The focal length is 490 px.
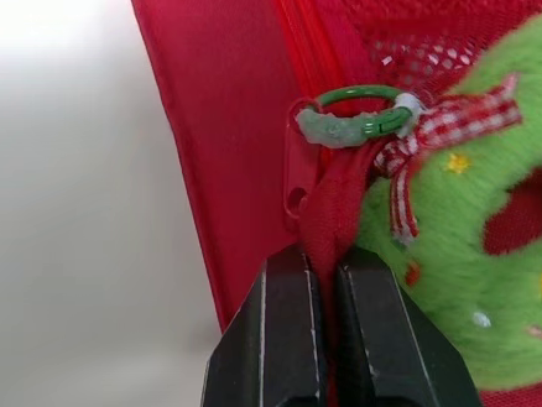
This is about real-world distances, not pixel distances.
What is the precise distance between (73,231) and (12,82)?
1.53 inches

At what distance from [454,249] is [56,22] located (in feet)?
0.347

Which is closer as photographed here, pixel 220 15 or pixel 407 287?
pixel 407 287

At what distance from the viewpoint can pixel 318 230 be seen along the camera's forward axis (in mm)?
85

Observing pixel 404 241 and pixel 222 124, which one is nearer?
pixel 404 241

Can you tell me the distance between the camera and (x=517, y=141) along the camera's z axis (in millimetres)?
85

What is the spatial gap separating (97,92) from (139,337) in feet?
0.197

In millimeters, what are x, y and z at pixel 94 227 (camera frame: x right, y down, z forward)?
(-41, 5, 112)

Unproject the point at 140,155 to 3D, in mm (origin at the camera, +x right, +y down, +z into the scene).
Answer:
(-32, -12, 117)

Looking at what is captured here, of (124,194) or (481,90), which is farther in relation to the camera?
(124,194)

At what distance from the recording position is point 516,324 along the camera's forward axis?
81 millimetres

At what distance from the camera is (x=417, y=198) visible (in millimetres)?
87

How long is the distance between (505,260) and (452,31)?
0.247 ft

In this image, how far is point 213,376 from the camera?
0.062m

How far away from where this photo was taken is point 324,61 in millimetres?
117

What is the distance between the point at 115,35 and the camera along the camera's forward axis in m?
0.123

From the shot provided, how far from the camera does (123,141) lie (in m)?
0.117

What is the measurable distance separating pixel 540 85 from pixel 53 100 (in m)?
0.103

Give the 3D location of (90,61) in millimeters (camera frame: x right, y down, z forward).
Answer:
(-44, -35, 120)

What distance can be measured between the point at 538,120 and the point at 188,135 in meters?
0.073

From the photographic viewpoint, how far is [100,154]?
0.116 meters
